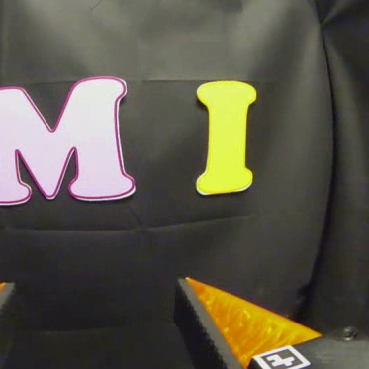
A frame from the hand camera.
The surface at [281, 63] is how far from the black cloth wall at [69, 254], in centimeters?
79.8 cm

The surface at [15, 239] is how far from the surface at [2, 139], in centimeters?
27.4 cm

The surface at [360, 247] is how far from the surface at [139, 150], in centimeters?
67.5 cm

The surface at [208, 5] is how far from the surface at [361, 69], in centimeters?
47.1 cm

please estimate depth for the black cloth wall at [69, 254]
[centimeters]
Depth: 71.6 cm.

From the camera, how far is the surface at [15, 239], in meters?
That's 0.676 m.

